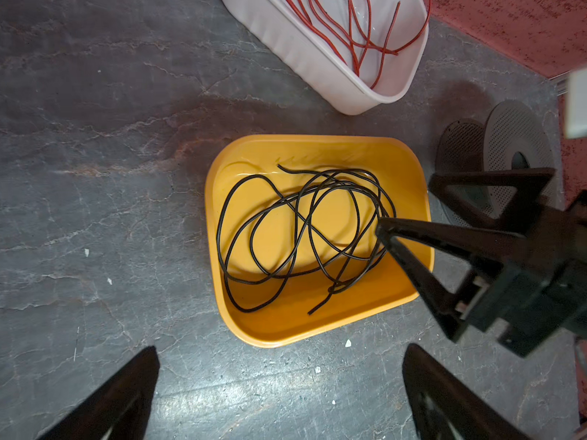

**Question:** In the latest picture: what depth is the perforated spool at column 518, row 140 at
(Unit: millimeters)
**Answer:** 388 mm.

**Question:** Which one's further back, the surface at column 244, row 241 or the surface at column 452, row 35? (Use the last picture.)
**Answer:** The surface at column 452, row 35.

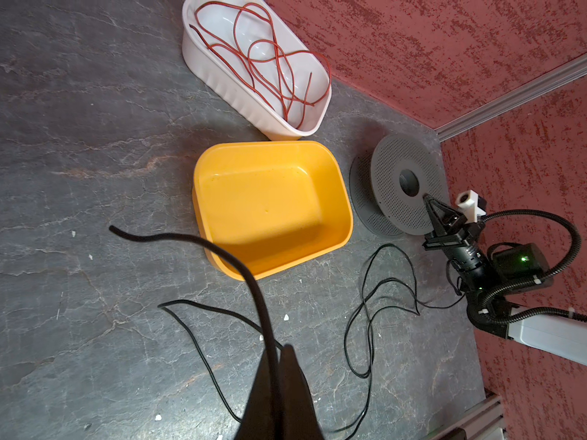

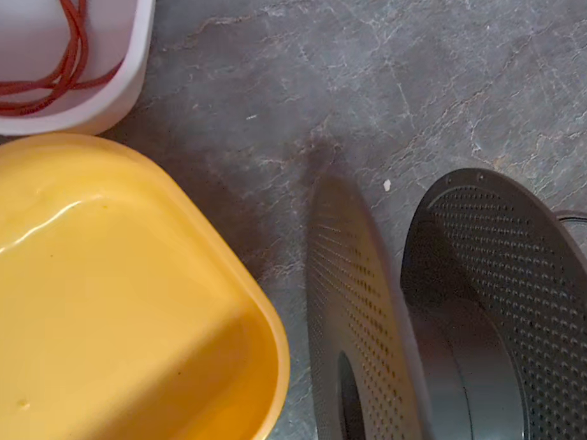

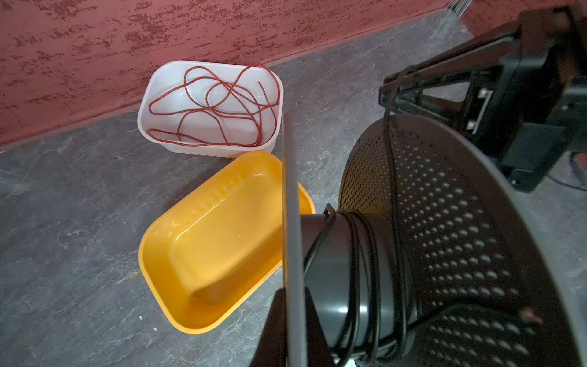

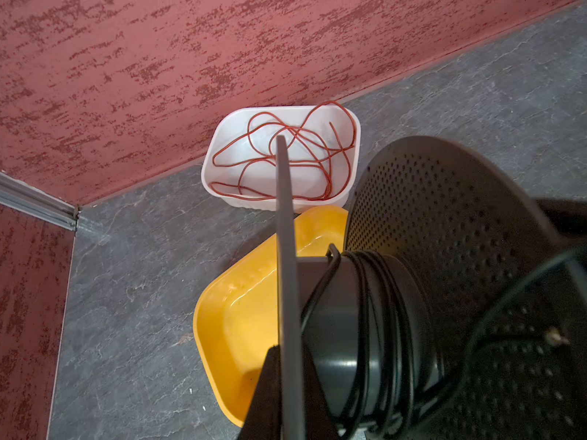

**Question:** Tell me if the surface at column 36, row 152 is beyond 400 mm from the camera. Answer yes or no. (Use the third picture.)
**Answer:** No.

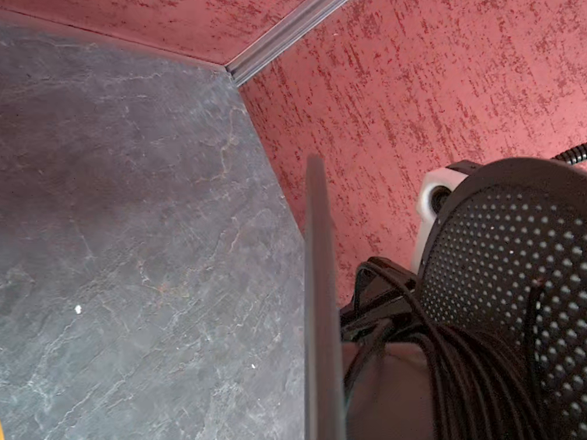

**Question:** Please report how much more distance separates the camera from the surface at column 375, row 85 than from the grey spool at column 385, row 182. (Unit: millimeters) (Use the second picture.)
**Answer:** 154 mm.

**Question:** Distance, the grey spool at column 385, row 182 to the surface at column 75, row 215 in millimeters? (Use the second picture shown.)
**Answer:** 482 mm.

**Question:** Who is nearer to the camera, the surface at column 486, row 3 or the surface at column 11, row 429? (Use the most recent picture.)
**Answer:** The surface at column 11, row 429.

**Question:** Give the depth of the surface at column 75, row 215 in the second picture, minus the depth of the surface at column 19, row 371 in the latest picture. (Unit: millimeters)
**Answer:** -62 mm.

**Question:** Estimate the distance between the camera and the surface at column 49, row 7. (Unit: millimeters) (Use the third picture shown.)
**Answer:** 279 mm.

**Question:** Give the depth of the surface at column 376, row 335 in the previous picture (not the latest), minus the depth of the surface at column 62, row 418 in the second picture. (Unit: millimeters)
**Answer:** -118 mm.

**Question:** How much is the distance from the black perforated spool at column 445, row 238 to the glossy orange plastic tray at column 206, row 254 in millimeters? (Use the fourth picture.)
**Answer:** 349 mm.

